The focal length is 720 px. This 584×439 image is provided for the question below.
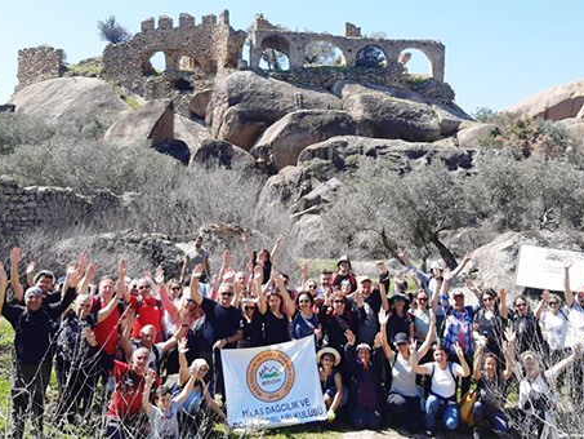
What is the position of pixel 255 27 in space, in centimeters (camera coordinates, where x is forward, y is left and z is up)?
(4395, 221, 1173)

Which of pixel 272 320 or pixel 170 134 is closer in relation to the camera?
pixel 272 320

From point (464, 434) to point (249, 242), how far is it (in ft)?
32.4

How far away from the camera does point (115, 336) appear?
7807mm

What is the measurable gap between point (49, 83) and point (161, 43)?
7083 mm

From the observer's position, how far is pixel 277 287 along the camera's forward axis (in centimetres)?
899

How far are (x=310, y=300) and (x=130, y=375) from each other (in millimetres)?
2647

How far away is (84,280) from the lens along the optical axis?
8.47 metres

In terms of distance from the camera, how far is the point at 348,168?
96.9 ft

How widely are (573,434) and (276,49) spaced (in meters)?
42.4

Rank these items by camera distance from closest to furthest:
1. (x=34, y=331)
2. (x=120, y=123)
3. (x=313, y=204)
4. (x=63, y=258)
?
(x=34, y=331)
(x=63, y=258)
(x=313, y=204)
(x=120, y=123)

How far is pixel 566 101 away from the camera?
169 feet

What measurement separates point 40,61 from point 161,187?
26576 millimetres

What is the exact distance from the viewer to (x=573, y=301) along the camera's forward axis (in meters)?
8.94

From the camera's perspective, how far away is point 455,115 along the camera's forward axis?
135ft

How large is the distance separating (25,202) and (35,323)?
10915mm

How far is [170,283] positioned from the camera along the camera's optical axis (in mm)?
10075

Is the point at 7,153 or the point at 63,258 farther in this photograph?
the point at 7,153

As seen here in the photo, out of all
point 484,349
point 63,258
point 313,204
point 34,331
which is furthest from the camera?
point 313,204

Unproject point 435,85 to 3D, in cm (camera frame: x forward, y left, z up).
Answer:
(4402, -884, 824)

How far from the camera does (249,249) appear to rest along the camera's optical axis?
16.1 meters

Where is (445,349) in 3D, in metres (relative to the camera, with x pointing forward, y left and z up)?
(8.91, -1.92, -1.62)

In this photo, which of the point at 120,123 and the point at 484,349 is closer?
the point at 484,349
